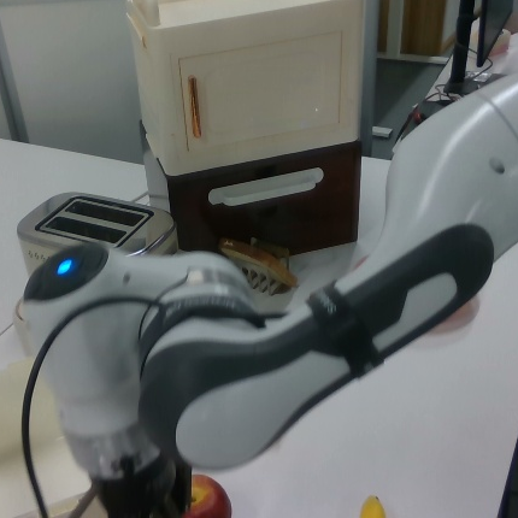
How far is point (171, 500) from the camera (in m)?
0.683
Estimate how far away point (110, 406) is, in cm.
56.2
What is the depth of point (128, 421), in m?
0.570
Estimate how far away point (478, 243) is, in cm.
47.3
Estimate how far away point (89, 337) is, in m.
0.527
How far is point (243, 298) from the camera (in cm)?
54.4
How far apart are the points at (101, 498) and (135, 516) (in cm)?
3.7
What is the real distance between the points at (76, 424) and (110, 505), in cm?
10.3
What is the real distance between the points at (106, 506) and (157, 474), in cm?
5.7
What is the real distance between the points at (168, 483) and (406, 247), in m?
0.306
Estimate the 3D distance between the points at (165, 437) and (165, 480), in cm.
17.2
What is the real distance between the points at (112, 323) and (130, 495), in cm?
17.5
